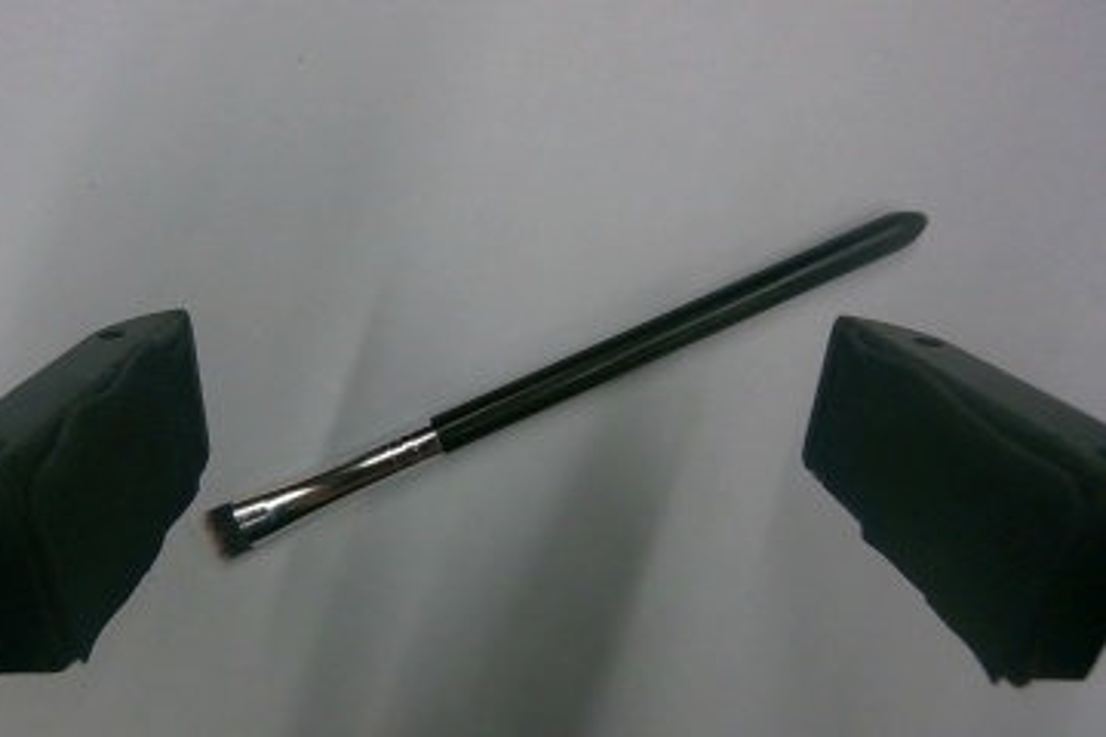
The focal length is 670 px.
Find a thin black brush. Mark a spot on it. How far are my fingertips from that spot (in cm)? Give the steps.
Where the fingertips would meet: at (517, 380), depth: about 11.2 cm
Thin black brush: at (576, 370), depth: about 12.8 cm
Forward = object depth - fingertip depth = 12.8 - 11.2 = 1.6 cm
Right of the fingertips: about 1.3 cm
Down from the fingertips: about -0.2 cm
Total distance = sqrt(forward^2 + right^2 + down^2) = sqrt(1.6^2 + 1.3^2 + (-0.2)^2) = 2.1 cm
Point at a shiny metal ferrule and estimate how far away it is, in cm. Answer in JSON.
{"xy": [345, 480], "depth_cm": 12.9}
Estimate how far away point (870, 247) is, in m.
0.128
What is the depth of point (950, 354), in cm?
7.9
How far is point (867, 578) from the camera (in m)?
0.129
